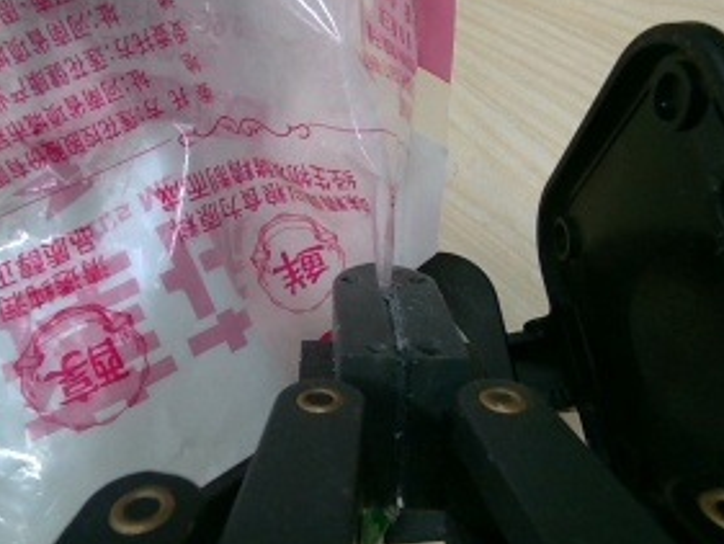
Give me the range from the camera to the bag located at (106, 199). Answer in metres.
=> ~0.137 metres
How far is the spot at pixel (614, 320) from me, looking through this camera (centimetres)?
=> ~11.4 centimetres
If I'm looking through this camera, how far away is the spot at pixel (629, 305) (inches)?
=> ~4.2 inches
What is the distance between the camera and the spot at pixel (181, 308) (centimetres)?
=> ~13.9 centimetres
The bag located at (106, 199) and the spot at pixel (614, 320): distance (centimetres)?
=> ~12.0 centimetres
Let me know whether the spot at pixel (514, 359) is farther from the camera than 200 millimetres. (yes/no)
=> No
